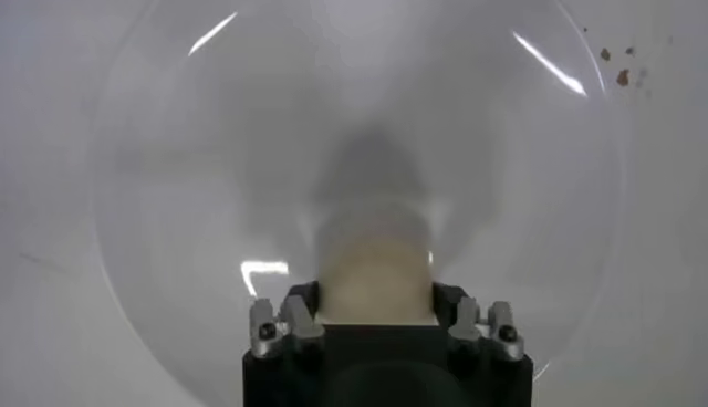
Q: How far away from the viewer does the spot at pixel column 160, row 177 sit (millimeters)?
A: Approximately 223 mm.
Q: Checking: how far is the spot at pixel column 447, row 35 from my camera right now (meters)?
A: Approximately 0.227 m.
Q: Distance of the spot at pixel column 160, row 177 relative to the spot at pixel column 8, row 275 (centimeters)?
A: Approximately 11.4 cm.
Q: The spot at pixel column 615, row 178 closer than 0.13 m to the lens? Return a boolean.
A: False
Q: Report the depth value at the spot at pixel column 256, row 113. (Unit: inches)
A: Approximately 8.9 in.
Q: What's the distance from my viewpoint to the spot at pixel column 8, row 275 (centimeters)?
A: Approximately 22.6 cm.
